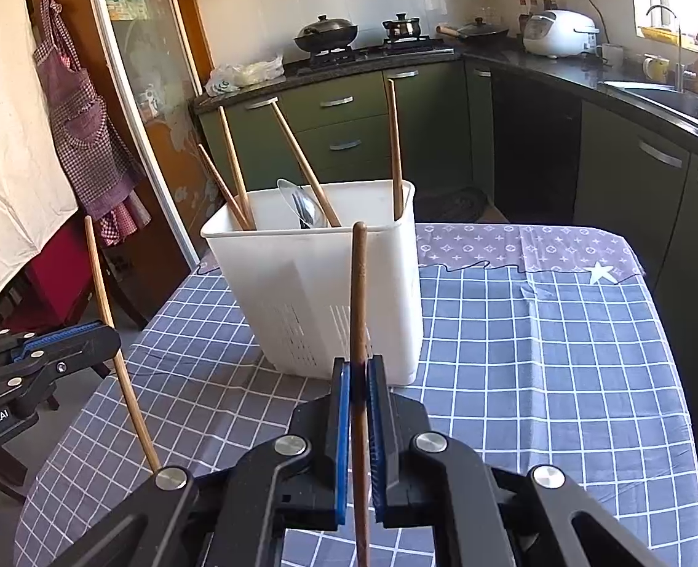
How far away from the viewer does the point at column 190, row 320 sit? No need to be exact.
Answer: Estimated at 0.44 meters.
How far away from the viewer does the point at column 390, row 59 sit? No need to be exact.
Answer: Estimated at 1.50 meters.
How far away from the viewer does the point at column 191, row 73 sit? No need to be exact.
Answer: Estimated at 1.58 meters.
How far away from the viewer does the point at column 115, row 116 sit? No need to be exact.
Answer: Estimated at 1.00 meters.
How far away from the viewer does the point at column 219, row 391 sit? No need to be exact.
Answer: Estimated at 0.34 meters.
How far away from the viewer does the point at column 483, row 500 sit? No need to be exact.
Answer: Estimated at 0.06 meters.
